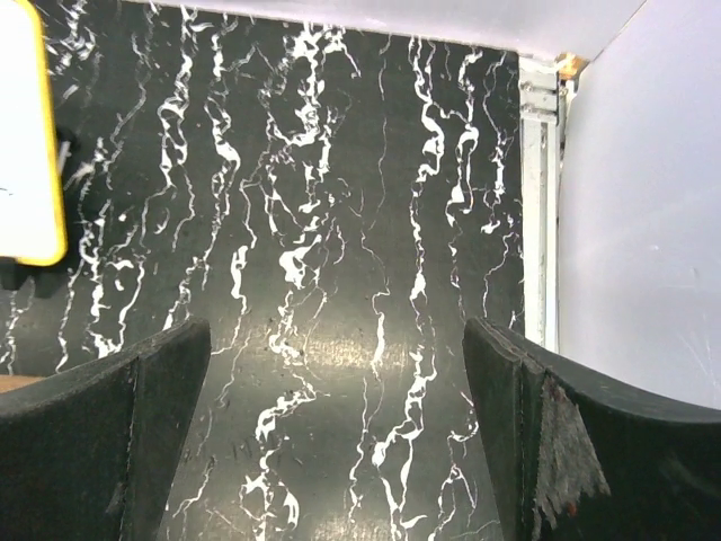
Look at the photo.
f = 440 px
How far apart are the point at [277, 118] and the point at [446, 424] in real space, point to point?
355 mm
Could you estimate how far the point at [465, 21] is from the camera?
502 mm
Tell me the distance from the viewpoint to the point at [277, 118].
473 mm
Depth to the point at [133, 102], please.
461 mm
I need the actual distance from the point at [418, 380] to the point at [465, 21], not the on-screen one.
402 mm
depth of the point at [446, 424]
414 mm
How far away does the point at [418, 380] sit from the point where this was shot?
422 mm
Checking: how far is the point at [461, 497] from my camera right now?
400 mm
